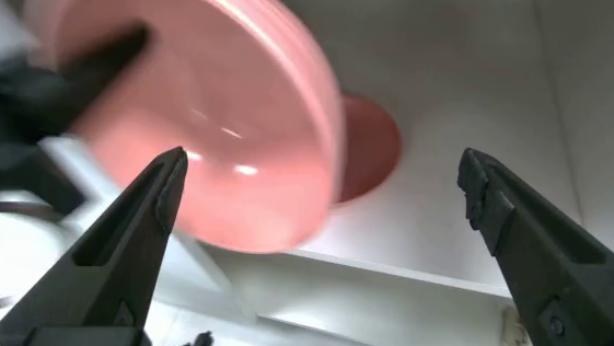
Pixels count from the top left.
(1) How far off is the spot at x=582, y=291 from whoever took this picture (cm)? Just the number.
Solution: 6.9
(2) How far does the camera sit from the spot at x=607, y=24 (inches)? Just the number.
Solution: 12.1
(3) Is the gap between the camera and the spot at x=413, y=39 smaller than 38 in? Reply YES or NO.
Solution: YES
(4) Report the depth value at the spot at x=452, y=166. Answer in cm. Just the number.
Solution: 34.7
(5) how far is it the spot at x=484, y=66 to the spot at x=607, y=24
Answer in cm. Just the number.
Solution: 12.5
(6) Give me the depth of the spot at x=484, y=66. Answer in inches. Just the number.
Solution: 16.6
